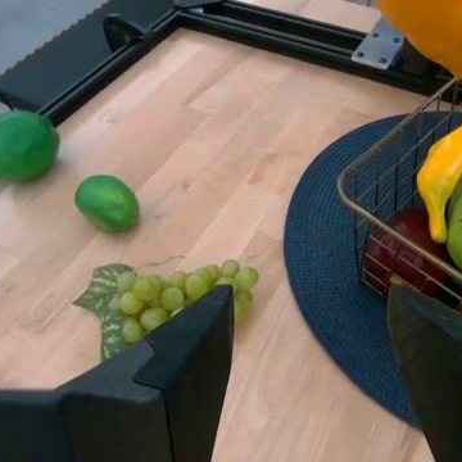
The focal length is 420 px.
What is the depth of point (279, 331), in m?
0.351
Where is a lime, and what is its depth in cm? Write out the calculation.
Pixel: (18, 139)
Edges: (10, 181), (22, 111)
Apparent span = sqrt((22 - 10)^2 + (181 - 111)^2) = 71 px
Real span ≈ 7.6 cm
Distance from the camera = focal length * real span / apparent span = 420 * 7.6 / 71 = 45.0 cm
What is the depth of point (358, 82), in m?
0.545
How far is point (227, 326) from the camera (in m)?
0.095
